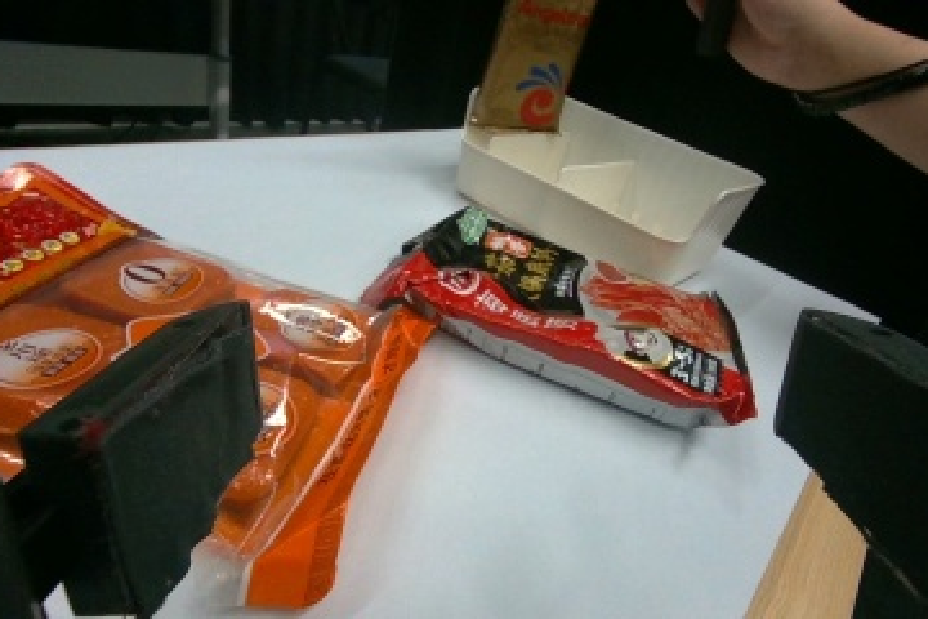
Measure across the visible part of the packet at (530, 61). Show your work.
Physical size ≈ 7.5 cm
Edge pixels: (493, 49), (572, 74)
Size in the image = sqrt((572 - 493)^2 + (74 - 49)^2) = 83 px
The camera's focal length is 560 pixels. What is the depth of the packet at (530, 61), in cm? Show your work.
Distance = focal length * physical size / size in the image = 560 * 7.5 / 83 = 50.6 cm
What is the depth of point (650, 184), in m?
0.52
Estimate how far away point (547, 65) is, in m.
0.48
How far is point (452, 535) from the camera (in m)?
0.21
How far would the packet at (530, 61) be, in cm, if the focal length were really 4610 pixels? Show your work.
Distance = focal length * physical size / size in the image = 4610 * 7.5 / 83 = 416.6 cm
